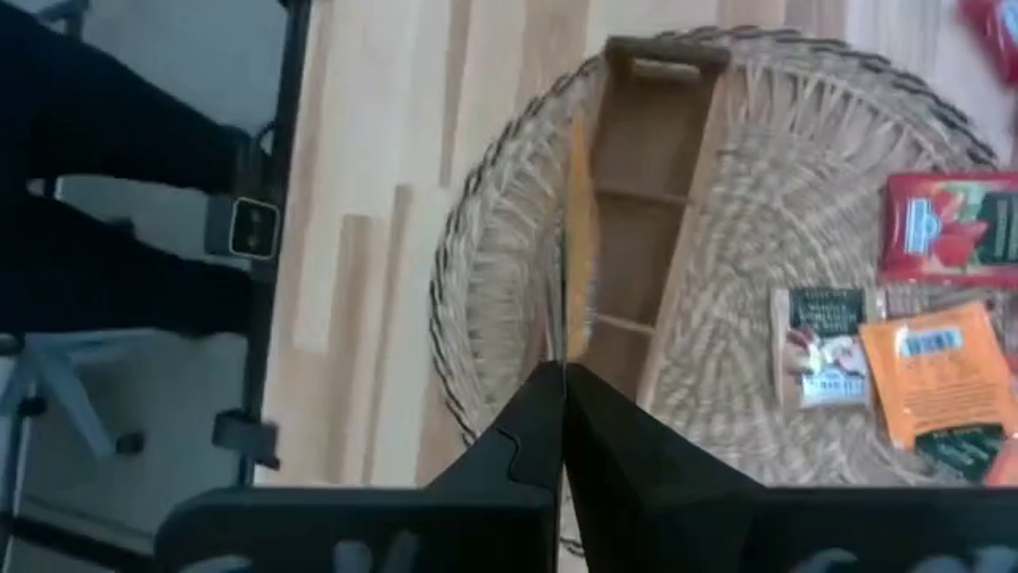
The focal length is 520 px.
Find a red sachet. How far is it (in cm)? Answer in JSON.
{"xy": [948, 209], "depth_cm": 30.3}
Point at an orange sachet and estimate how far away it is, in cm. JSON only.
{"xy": [939, 365], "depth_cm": 29.5}
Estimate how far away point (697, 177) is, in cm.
29.6
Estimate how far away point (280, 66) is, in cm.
43.5
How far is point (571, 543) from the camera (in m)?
0.351
